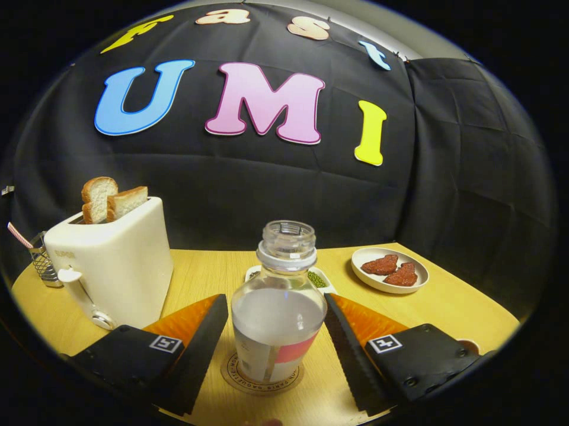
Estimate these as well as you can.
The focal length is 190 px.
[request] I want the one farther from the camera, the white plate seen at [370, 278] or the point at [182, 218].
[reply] point at [182, 218]
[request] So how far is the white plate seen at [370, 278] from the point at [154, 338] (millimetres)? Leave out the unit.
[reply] 361
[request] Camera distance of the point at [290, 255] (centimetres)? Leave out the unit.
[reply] 9.9
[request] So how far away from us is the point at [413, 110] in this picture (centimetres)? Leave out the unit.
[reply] 73.7
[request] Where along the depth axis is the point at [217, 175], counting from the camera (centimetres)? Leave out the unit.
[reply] 48.4
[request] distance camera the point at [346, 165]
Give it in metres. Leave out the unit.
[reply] 0.628
